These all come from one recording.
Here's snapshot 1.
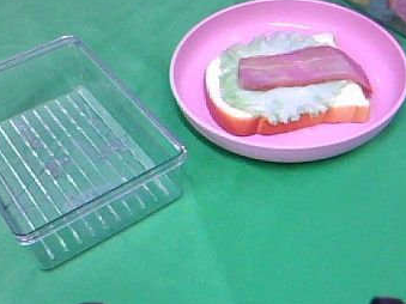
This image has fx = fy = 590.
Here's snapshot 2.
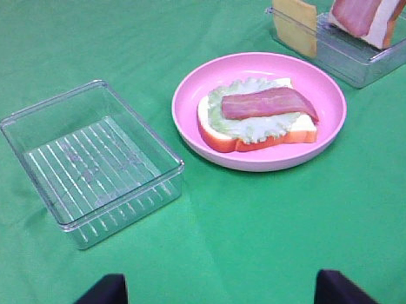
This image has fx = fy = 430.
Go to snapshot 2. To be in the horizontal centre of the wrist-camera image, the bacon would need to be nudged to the left.
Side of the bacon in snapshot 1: right.
